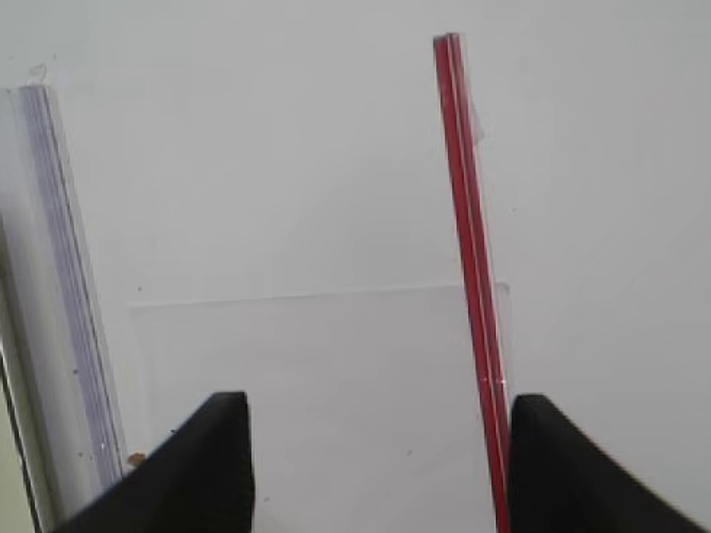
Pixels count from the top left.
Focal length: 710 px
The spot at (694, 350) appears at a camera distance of 29 cm.
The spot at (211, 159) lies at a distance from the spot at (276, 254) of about 5 cm.
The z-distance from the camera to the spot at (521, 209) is 29 cm.
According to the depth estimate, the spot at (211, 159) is 29 cm from the camera.
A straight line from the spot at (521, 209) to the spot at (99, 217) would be 17 cm long.
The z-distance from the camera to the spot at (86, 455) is 31 cm.
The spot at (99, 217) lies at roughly 29 cm from the camera.
